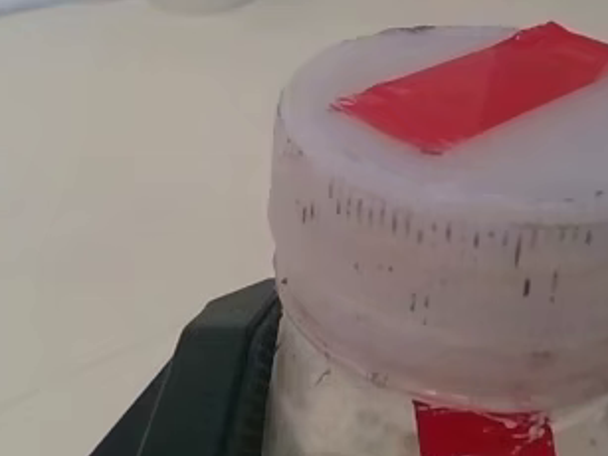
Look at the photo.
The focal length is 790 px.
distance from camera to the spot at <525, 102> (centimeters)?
6.8 centimeters, roughly.

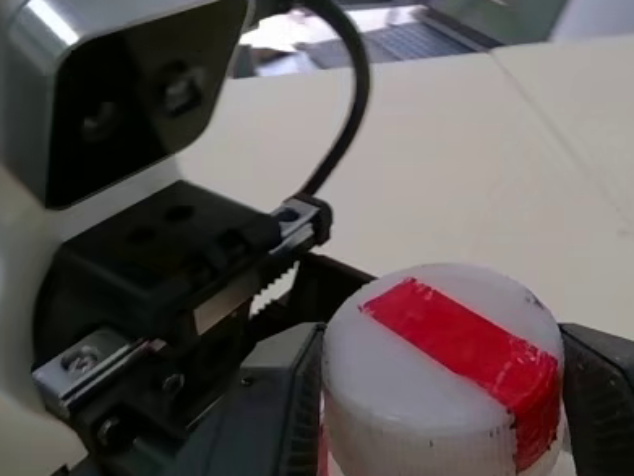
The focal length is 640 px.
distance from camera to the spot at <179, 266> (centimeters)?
13.9 centimeters, roughly.

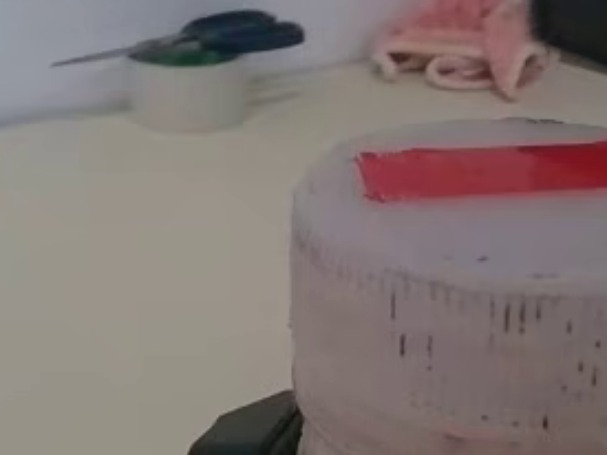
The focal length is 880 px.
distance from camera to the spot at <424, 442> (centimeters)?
6.1 centimeters, roughly.

